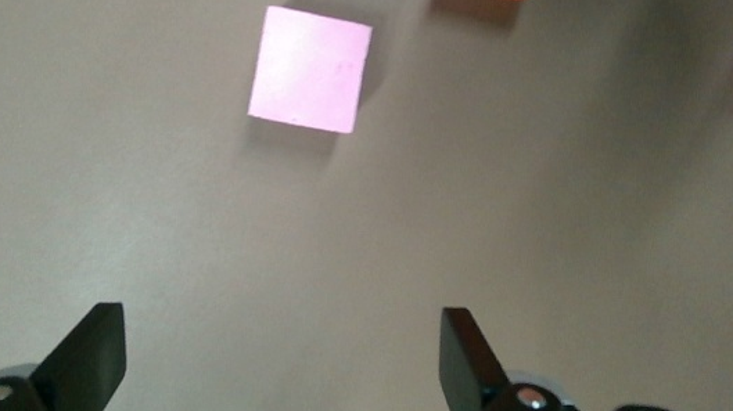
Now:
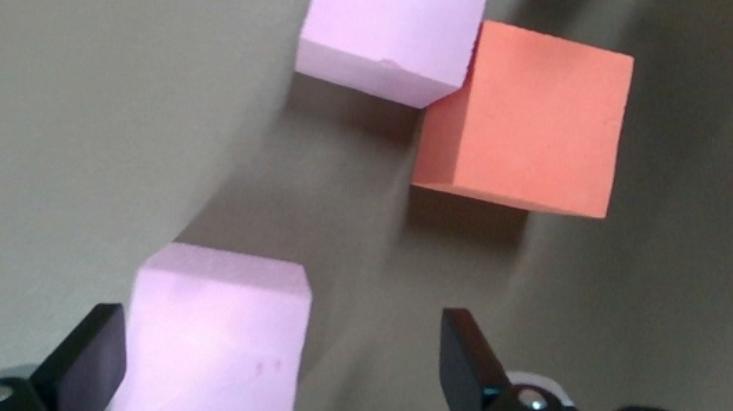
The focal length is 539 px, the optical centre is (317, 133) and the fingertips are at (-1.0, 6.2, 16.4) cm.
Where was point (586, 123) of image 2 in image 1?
out of view
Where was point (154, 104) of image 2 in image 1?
out of view
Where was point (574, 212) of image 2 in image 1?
out of view
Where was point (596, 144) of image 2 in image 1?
out of view
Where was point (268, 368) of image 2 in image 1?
[344, 68]
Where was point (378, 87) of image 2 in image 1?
out of view
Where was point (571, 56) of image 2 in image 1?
out of view
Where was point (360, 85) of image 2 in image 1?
out of view
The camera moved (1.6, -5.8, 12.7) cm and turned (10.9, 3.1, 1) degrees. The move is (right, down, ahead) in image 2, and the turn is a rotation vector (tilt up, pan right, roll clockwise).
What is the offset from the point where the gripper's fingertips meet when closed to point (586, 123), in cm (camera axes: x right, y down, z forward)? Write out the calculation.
Same point in image 1: out of view, so can't triangulate
Depth ≈ 19.7 cm
Right of the camera = (x - centre x) * depth / focal length = (586 - 317) * 19.7 / 539 = 9.8 cm
Down from the camera = (y - centre y) * depth / focal length = (123 - 133) * 19.7 / 539 = -0.4 cm
From the fingertips = (right, down, depth) - fingertips = (9.8, -0.4, 19.7) - (-1.0, 6.2, 16.4) = (10.8, -6.6, 3.3) cm
Between the fingers? no
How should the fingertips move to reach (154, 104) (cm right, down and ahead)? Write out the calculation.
Same point in image 1: out of view, so can't triangulate
Depth ≈ 24.5 cm
Right of the camera = (x - centre x) * depth / focal length = (154 - 317) * 24.5 / 539 = -7.4 cm
Down from the camera = (y - centre y) * depth / focal length = (104 - 133) * 24.5 / 539 = -1.3 cm
From the fingertips = (right, down, depth) - fingertips = (-7.4, -1.3, 24.5) - (-1.0, 6.2, 16.4) = (-6.4, -7.5, 8.1) cm
Between the fingers? no
